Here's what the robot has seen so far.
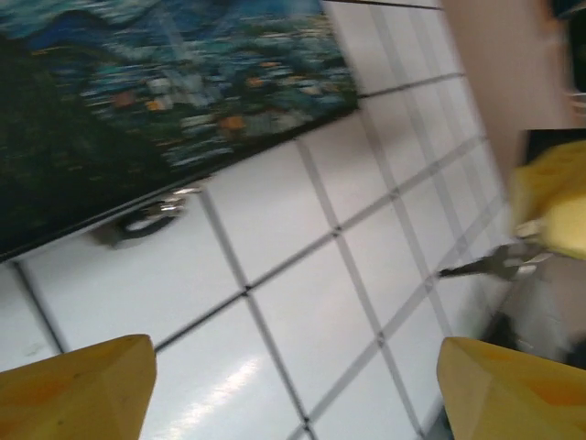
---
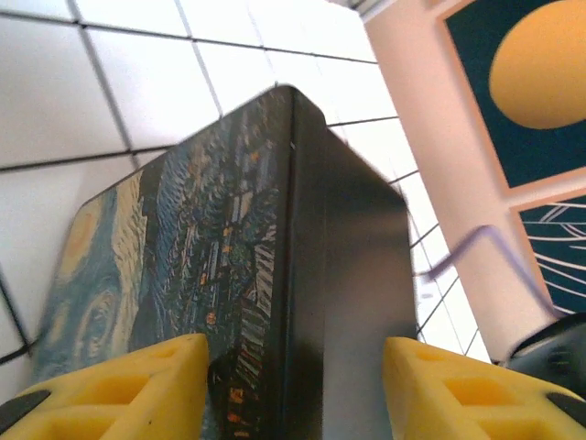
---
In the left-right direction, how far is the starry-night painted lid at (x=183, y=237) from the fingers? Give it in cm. 3.9 centimeters left
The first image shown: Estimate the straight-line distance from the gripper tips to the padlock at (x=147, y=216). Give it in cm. 8.9 centimeters
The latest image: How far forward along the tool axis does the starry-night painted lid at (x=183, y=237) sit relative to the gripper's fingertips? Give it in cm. 4.2 centimeters
